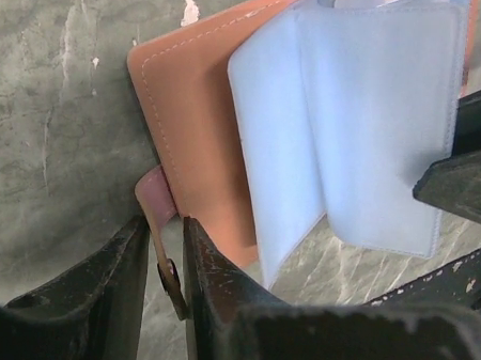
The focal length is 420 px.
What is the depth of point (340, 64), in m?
0.139
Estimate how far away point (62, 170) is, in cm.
13.3
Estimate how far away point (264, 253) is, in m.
0.162
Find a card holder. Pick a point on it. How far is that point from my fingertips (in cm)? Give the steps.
Where the fingertips would meet: pixel (185, 229), depth: about 14.9 cm
Card holder: pixel (345, 93), depth: about 14.2 cm
Forward = object depth - fingertip depth = 14.2 - 14.9 = -0.7 cm
Right of the fingertips: about 5.5 cm
Down from the fingertips: about -4.7 cm
Straight-line distance = sqrt(forward^2 + right^2 + down^2) = sqrt((-0.7)^2 + 5.5^2 + (-4.7)^2) = 7.3 cm
